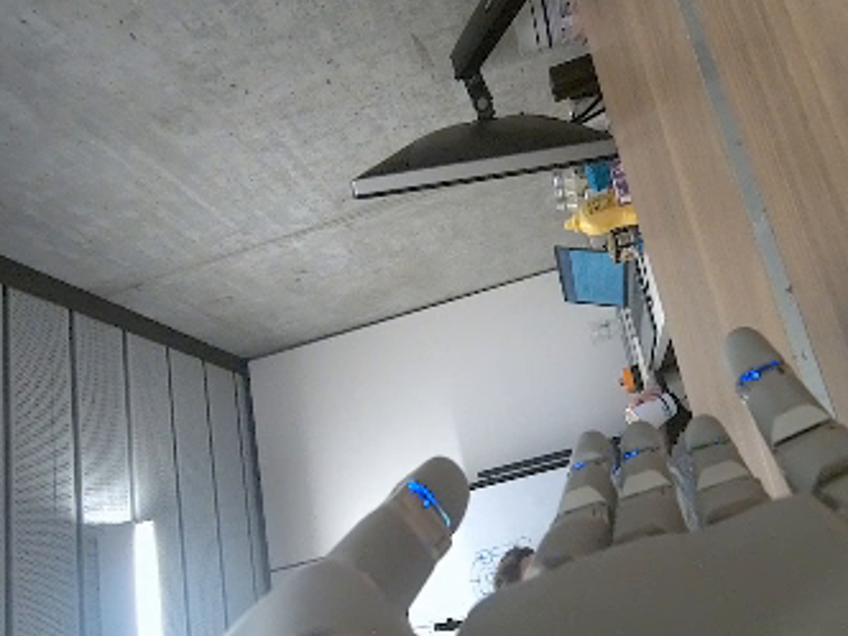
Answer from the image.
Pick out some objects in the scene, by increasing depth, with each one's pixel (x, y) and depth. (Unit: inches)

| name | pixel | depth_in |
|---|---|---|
| black computer monitor | [512, 144] | 32.8 |
| yellow object | [598, 215] | 51.6 |
| black computer monitor | [586, 274] | 66.5 |

